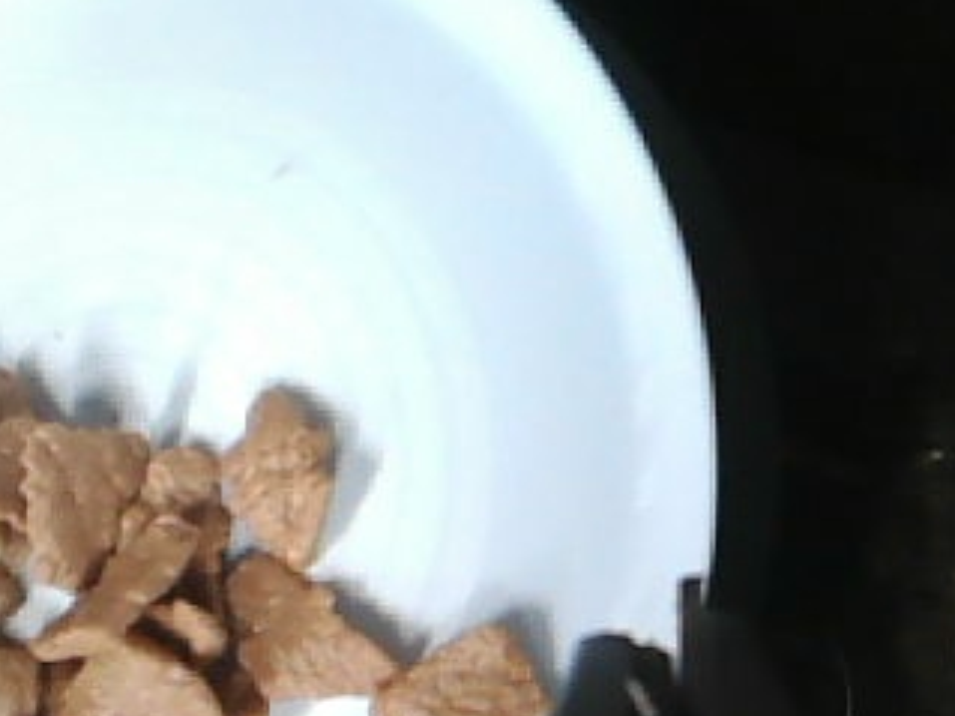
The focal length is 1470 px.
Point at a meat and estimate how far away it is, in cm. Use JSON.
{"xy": [276, 471], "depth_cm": 20.7}
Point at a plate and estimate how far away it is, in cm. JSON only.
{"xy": [124, 88], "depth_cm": 22.0}
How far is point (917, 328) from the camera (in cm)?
19.2
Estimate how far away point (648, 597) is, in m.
0.181
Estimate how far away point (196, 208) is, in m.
0.218
